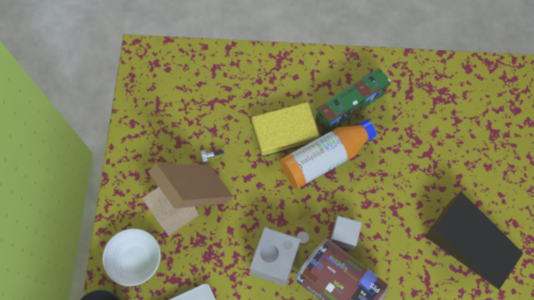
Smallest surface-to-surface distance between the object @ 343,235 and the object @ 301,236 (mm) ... 31
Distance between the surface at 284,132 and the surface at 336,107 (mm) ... 85
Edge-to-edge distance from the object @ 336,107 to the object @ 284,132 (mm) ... 6
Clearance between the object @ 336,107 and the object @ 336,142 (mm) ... 9
